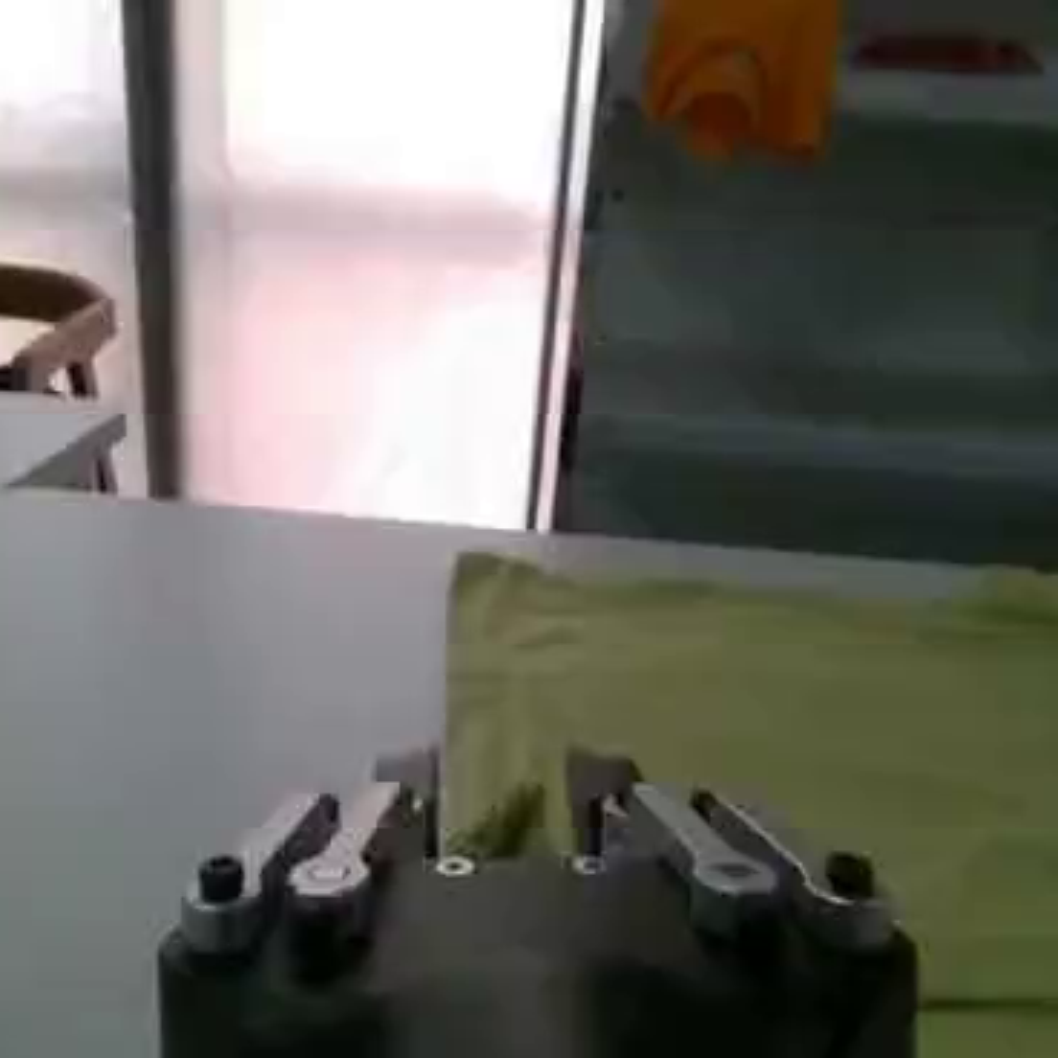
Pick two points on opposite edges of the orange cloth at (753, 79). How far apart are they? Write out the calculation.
True size ≈ 17.9 cm
Endpoints: (648, 79), (832, 79)
Apparent size = 832 - 648 = 184 px
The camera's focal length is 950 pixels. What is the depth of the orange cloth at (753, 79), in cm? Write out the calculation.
Depth = focal length * true size / apparent size = 950 * 17.9 / 184 = 92.4 cm
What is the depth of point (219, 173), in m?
1.600
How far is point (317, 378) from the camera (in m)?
1.703
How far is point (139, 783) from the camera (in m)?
0.316
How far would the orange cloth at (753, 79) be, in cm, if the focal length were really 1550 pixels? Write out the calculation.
Depth = focal length * true size / apparent size = 1550 * 17.9 / 184 = 150.8 cm
